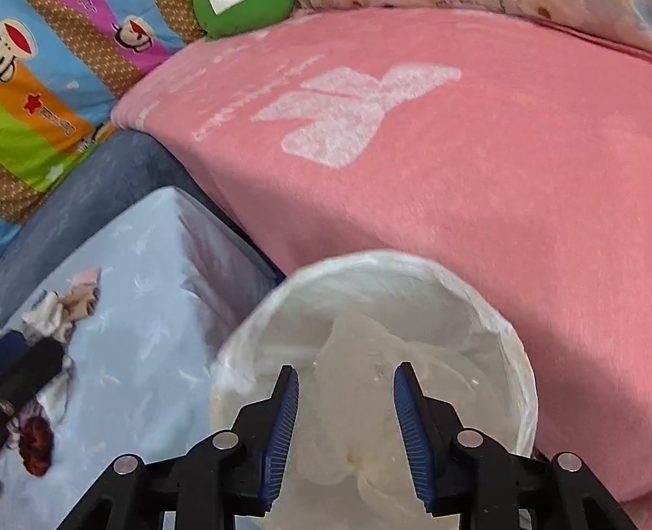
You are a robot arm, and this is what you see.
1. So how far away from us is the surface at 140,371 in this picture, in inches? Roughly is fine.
12 in or so.
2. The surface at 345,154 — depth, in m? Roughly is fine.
Around 0.35 m.
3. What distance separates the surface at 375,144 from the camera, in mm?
Its depth is about 345 mm.
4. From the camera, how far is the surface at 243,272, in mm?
544 mm or so.
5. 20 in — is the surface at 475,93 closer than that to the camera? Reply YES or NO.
YES
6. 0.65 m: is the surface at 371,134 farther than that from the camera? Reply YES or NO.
NO
